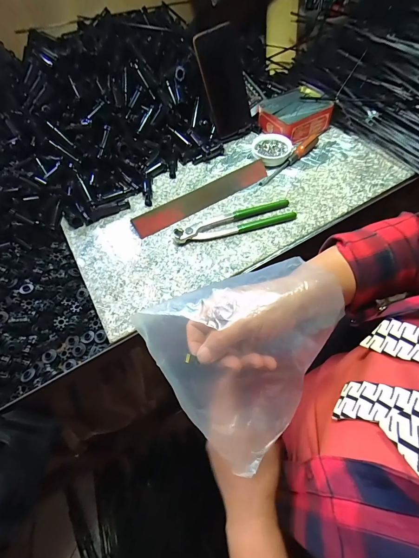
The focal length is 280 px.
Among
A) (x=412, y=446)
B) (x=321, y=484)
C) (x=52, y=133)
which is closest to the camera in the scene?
(x=412, y=446)

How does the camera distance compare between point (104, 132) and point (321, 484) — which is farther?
point (104, 132)

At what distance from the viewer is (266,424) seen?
10.92 inches

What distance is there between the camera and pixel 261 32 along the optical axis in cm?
72.7

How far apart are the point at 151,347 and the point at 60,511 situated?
1048 millimetres

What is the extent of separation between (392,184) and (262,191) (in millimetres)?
227

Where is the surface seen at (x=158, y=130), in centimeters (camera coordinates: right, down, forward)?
(-10.4, -30.3, 57.0)

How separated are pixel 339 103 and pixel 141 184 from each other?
0.432 metres

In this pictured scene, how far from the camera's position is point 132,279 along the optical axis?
1.405ft

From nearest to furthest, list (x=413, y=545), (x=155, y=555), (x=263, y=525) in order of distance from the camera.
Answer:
(x=413, y=545) → (x=263, y=525) → (x=155, y=555)

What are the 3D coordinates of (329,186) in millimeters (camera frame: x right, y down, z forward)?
(215, -165, 501)

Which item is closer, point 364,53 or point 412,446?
point 412,446

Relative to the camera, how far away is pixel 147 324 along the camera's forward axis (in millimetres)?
253

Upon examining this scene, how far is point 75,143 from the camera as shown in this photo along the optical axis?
1.696 ft

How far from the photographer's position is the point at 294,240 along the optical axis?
1.463 ft

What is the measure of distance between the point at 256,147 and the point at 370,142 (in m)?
0.226

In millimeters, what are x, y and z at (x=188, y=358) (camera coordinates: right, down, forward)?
(-20, 74, 259)

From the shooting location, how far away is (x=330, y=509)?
0.667 ft

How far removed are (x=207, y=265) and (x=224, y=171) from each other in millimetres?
222

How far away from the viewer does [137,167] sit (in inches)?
20.41

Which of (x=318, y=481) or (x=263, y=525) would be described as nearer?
(x=318, y=481)

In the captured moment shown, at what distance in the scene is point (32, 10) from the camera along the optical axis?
1.851 feet

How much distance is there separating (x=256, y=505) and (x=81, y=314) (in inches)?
12.58
